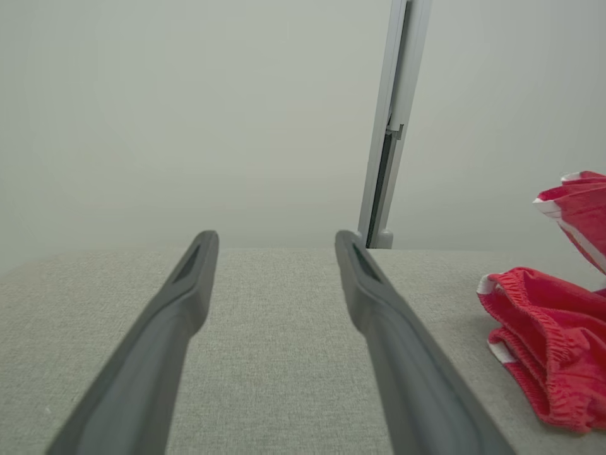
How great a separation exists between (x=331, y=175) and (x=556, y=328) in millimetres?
557

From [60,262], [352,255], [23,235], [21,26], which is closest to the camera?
[352,255]

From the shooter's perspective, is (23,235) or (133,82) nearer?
(133,82)

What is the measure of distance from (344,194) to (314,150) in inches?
5.25

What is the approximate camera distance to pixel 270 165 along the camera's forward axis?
2.315 ft

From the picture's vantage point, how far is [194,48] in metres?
0.586

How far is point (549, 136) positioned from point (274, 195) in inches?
26.82

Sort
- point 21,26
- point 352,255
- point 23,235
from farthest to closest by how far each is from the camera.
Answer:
point 23,235 → point 21,26 → point 352,255

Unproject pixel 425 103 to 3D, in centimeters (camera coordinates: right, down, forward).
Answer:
(27.3, -27.7, 69.2)

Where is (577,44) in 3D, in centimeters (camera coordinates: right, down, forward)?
(60.1, -40.0, 66.3)

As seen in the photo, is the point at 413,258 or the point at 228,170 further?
the point at 228,170

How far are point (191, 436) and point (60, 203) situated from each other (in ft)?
2.412

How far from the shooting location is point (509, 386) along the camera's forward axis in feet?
0.816

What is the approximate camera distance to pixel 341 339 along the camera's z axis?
0.284 metres

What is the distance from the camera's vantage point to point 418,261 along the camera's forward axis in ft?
1.430

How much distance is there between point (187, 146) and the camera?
0.667m

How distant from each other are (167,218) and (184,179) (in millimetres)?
112

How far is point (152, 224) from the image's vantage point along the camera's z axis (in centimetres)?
73.8

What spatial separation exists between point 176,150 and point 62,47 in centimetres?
29.2

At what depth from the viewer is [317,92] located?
0.648 meters

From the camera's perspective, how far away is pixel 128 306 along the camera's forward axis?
12.22 inches

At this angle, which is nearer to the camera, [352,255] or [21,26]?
[352,255]

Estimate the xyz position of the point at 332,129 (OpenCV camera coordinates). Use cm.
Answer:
(6.4, -21.9, 68.4)
